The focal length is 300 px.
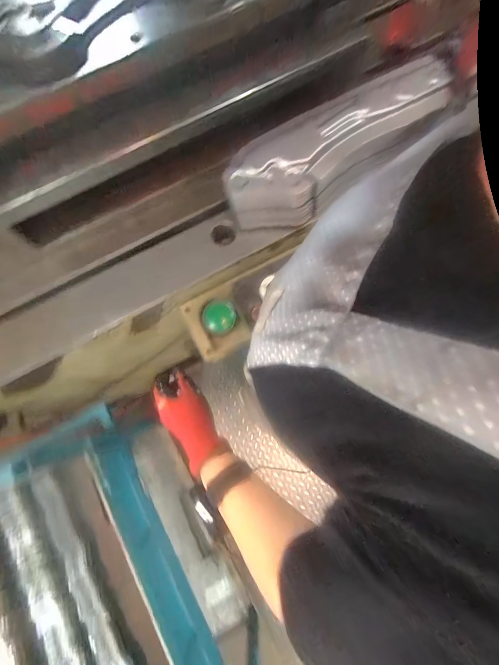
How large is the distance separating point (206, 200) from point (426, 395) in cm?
66.4

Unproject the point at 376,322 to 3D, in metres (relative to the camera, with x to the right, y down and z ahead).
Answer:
(0.073, -0.006, 0.169)

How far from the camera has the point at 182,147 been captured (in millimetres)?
552

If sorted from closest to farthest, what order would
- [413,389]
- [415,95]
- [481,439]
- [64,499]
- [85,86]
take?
1. [481,439]
2. [413,389]
3. [85,86]
4. [415,95]
5. [64,499]

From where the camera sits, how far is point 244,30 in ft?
1.595

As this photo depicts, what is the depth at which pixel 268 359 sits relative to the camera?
24.2cm

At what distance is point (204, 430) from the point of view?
1.396 feet

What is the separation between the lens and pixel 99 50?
438mm

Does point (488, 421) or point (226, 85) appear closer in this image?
point (488, 421)

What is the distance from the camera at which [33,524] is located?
772 millimetres

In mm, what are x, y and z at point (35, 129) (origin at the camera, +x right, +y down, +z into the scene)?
(-338, -321, 468)

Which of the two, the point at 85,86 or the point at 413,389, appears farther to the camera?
the point at 85,86

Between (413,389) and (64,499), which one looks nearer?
(413,389)

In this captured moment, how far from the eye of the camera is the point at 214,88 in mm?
543

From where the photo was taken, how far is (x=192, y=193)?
653mm

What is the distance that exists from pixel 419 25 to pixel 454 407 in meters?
1.135

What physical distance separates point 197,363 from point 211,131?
938mm

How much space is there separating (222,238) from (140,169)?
194 millimetres

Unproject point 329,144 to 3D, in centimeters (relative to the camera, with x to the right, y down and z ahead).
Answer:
(14.7, -34.5, 54.2)

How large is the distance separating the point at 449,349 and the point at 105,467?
1069 millimetres

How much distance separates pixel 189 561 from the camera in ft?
4.692

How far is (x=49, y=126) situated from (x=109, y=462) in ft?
2.999

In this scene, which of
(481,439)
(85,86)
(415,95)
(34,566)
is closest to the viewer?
(481,439)
